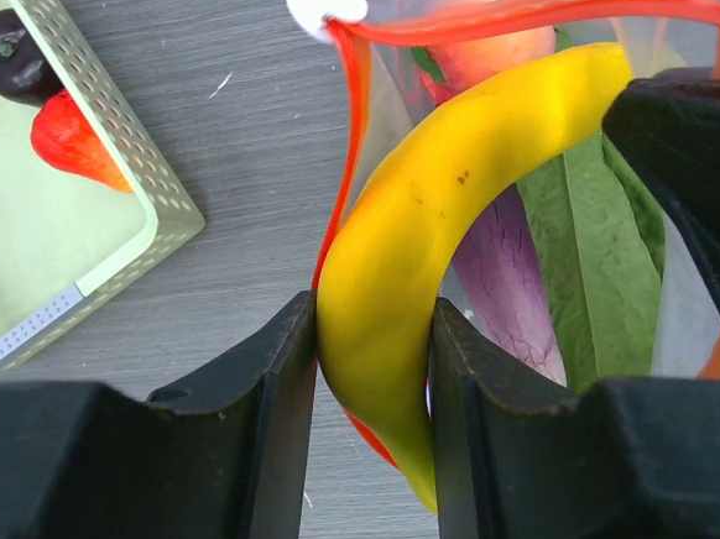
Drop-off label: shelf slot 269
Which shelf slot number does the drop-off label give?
The drop-off label gives shelf slot 269.
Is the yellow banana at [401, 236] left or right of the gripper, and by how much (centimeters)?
right by 0.8
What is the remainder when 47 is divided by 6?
5
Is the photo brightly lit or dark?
Brightly lit
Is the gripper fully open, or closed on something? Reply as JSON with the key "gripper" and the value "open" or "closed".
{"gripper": "closed"}
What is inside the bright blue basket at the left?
The basket is pale green, not blue; it holds a dark purple item and a red-orange one.
